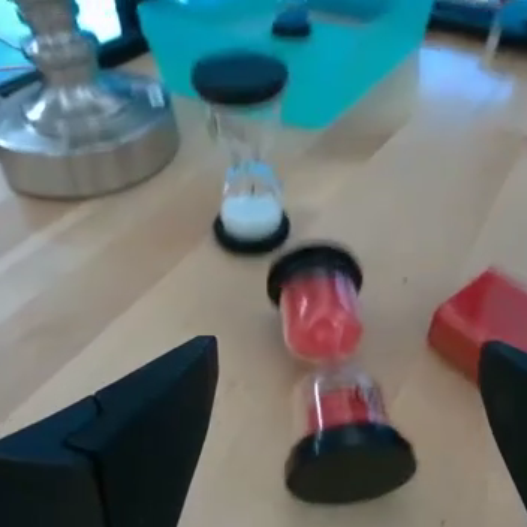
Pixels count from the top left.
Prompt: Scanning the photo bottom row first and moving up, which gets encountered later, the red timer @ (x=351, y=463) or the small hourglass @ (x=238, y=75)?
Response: the small hourglass

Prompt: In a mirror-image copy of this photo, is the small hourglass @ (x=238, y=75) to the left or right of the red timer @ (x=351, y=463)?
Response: right

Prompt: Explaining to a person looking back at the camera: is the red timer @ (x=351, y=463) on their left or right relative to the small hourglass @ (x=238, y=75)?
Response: left

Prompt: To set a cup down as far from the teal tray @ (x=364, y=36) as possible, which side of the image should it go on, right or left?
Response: left

